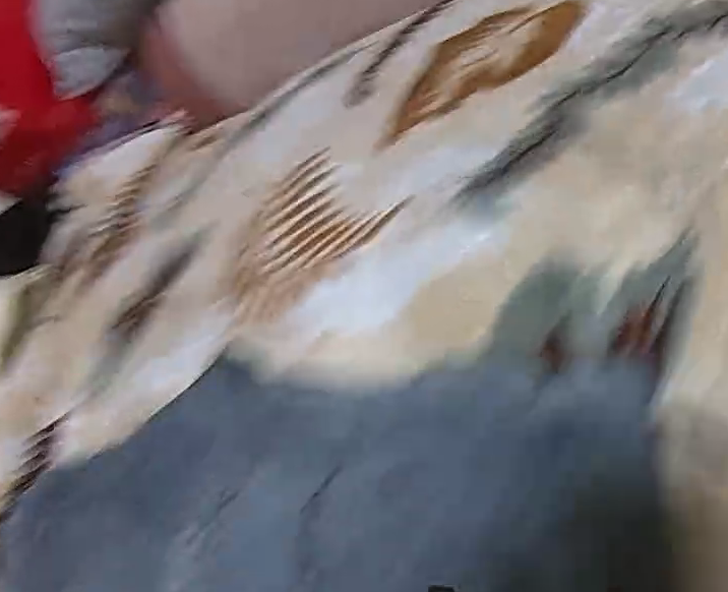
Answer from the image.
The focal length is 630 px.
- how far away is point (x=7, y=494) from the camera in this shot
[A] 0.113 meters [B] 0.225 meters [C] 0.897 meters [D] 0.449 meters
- [D]
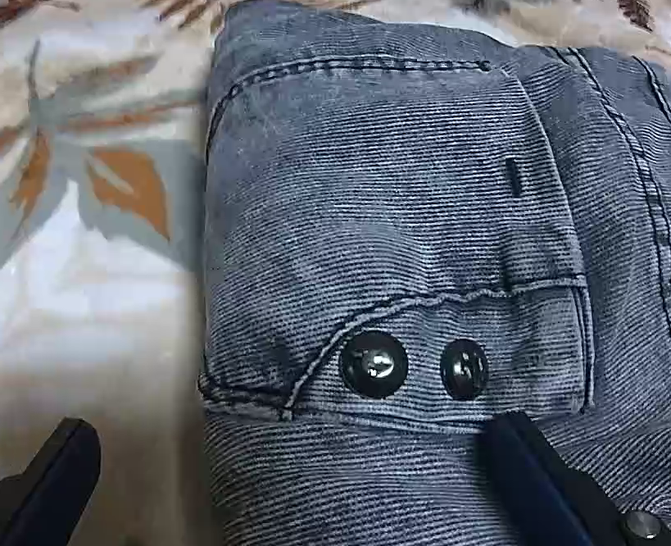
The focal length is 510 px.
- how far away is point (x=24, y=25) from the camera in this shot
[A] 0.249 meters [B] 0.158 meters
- [A]
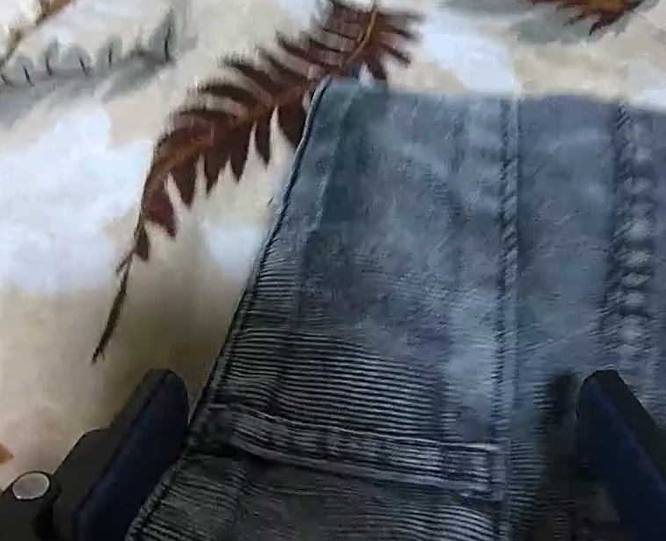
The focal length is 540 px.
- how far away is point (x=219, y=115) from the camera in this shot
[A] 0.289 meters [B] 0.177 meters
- [B]
